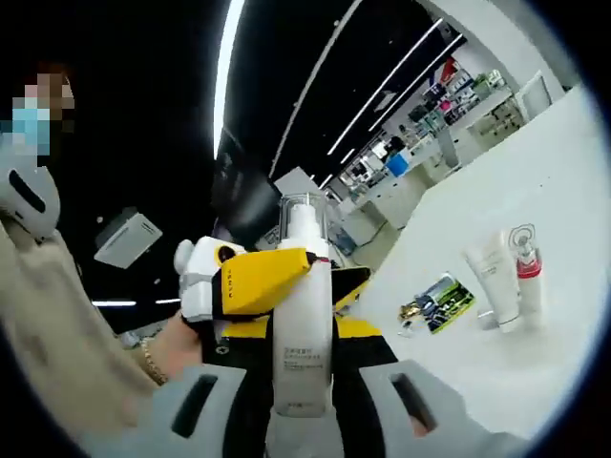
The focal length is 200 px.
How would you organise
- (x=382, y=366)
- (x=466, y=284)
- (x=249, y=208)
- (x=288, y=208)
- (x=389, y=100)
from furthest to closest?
(x=389, y=100) → (x=249, y=208) → (x=466, y=284) → (x=288, y=208) → (x=382, y=366)

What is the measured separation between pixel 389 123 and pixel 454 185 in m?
5.344

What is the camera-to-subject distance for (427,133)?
4161 millimetres

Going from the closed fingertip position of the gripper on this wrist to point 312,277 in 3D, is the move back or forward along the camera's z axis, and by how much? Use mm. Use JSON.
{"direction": "back", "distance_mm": 34}

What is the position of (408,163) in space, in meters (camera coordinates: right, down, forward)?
(1.537, -0.960, 2.564)

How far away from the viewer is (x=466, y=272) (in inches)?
13.72

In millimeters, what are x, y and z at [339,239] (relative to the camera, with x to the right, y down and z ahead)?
(757, 236, 4208)

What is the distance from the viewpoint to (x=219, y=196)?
0.897m

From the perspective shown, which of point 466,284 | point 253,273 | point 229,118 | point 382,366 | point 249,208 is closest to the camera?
point 382,366

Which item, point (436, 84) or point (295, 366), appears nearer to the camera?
point (295, 366)

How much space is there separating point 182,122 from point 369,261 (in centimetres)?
311.9

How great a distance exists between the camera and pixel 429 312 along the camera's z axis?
36.0 cm

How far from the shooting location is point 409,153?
2722mm

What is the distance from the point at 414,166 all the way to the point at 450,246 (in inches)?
85.83

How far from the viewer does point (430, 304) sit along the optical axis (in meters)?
0.378

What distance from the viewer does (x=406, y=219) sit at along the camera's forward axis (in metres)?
2.746

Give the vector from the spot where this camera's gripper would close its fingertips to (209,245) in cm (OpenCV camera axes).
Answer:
(-10.7, -3.8, 6.1)

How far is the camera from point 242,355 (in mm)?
67

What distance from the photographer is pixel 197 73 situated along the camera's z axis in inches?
51.77

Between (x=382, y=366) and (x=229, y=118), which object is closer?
(x=382, y=366)

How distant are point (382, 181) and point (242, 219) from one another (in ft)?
10.915

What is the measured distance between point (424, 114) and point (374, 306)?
5366mm

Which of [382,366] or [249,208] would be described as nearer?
[382,366]

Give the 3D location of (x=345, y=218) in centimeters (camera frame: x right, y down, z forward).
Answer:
(80.1, -20.9, 382.3)

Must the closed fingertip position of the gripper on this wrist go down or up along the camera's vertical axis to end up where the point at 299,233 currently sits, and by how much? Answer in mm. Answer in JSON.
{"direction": "up", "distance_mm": 53}

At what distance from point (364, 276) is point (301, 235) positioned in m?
0.039

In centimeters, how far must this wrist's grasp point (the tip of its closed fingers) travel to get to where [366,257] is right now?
327.1
